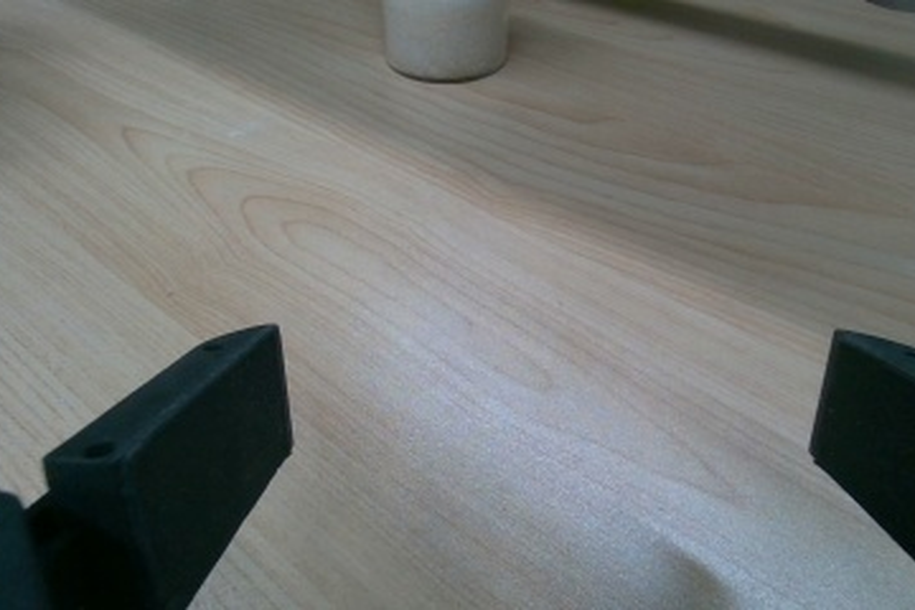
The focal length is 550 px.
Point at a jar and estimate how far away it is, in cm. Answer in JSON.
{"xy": [448, 39], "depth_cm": 24.8}
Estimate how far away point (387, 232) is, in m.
0.181
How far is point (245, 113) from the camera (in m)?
0.226
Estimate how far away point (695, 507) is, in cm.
12.5
